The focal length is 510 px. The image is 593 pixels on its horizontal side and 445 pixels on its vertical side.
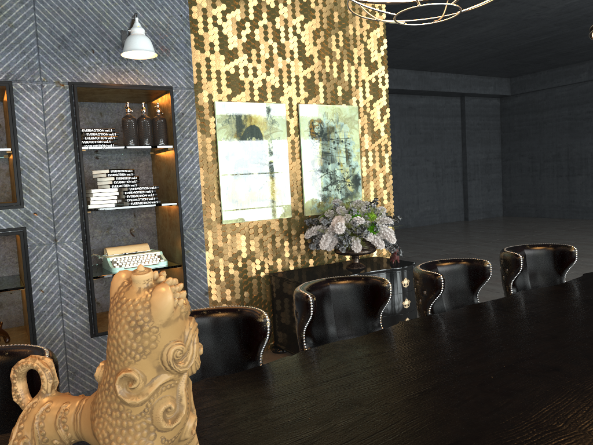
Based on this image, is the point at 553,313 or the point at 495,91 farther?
the point at 495,91

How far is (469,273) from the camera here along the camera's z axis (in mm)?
2844

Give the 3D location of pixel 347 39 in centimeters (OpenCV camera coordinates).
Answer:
(51, -180, 520)

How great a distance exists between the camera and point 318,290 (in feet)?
8.03

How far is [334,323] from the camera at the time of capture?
2482 millimetres

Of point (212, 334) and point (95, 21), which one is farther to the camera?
point (95, 21)

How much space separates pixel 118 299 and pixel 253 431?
62 cm

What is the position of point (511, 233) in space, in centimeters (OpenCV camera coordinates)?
(514, 40, 1231)

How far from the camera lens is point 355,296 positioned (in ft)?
8.26

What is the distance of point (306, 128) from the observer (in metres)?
4.95

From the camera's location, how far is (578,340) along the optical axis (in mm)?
1950

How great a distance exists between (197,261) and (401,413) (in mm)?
2954

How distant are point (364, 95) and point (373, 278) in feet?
10.7

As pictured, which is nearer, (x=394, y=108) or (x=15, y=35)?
(x=15, y=35)

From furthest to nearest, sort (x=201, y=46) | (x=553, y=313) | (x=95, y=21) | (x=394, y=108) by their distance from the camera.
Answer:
1. (x=394, y=108)
2. (x=201, y=46)
3. (x=95, y=21)
4. (x=553, y=313)

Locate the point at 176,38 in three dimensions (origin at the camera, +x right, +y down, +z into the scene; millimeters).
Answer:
(-942, -1400, 4024)

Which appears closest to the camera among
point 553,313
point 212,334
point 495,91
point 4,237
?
point 212,334

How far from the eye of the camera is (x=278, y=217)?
4825 millimetres

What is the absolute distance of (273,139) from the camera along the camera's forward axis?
4.77 metres

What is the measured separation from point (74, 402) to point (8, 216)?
2.81 meters

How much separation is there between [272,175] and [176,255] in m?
1.20

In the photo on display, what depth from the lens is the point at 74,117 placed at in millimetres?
3657

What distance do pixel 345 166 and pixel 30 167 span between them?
9.43 feet
